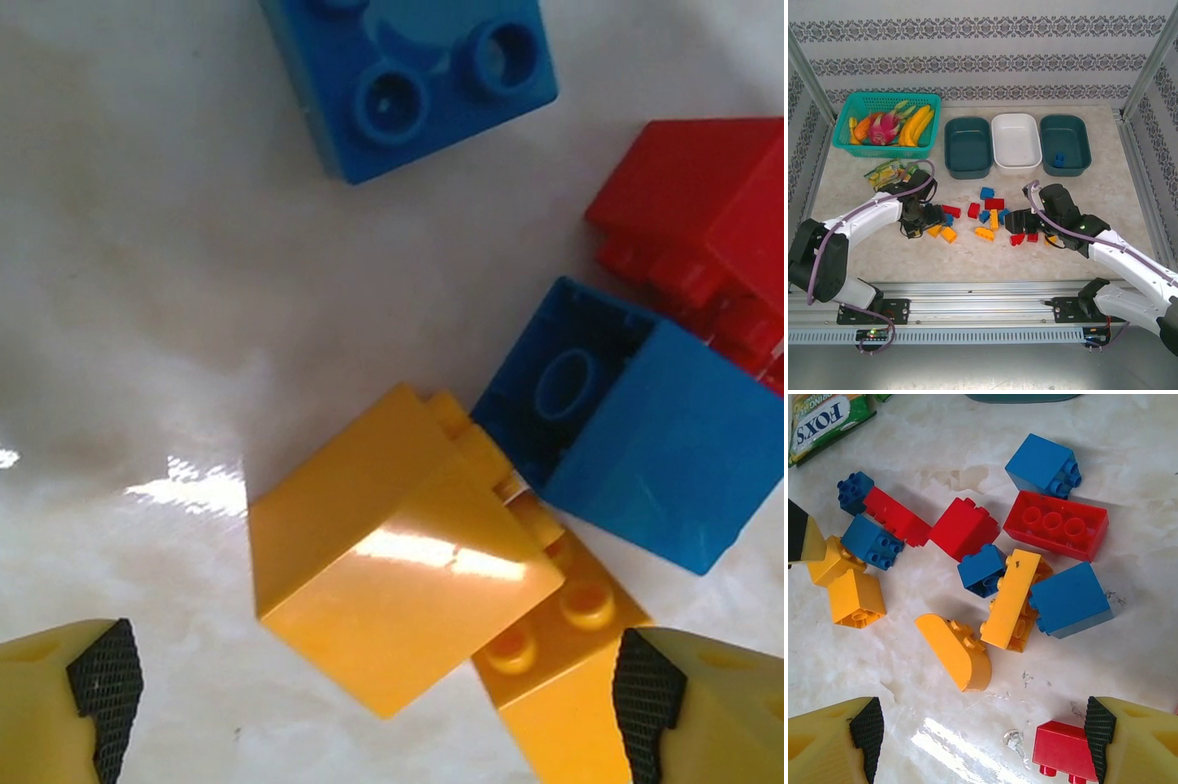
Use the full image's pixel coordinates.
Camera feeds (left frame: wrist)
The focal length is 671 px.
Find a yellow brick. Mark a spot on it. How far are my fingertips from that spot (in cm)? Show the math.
Where the fingertips would meet: pixel (378, 656), depth ≈ 9.4 cm
Yellow brick: pixel (401, 577), depth ≈ 10.2 cm
Ahead = object depth - fingertip depth = 10.2 - 9.4 = 0.8 cm
Right of the fingertips ≈ 0.4 cm
Down from the fingertips ≈ -0.9 cm
Distance = √(ahead² + right² + down²) = √(0.8² + 0.4² + (-0.9)²) = 1.3 cm
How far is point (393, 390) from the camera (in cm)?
12.0
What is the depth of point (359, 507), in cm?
10.3
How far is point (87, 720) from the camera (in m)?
0.08
